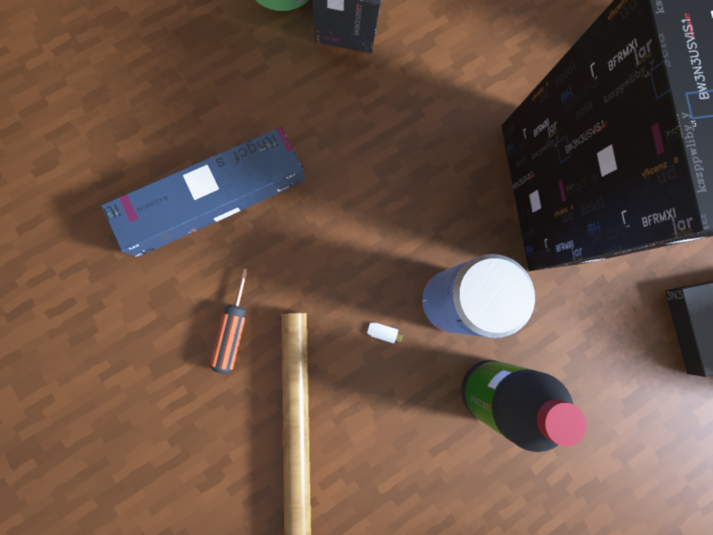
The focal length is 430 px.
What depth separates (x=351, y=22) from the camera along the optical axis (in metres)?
0.442

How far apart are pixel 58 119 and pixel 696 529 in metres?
0.789

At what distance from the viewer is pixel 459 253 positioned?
18.39 inches

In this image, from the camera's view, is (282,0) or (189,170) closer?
(189,170)

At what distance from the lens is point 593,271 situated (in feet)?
1.556

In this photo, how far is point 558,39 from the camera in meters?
0.504

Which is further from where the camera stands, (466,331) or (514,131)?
(514,131)

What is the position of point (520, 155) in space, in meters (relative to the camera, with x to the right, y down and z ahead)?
(0.171, -0.116, 0.451)

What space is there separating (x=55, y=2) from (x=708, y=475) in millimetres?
859

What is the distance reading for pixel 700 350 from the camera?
1.466ft

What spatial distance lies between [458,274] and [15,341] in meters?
0.430

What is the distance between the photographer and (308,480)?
0.415m

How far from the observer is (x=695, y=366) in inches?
17.87

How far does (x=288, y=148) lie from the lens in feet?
1.409

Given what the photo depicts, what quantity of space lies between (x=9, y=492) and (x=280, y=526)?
0.847ft

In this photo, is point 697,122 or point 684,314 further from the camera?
point 684,314

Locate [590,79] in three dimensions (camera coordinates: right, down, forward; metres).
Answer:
(0.177, -0.142, 0.329)

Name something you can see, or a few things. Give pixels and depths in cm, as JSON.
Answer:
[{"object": "box", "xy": [203, 193], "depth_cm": 41.9}, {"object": "plug", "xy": [384, 333], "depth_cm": 44.7}, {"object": "bottle", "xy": [522, 406], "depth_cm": 33.6}, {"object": "screwdriver", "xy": [229, 334], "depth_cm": 42.1}]
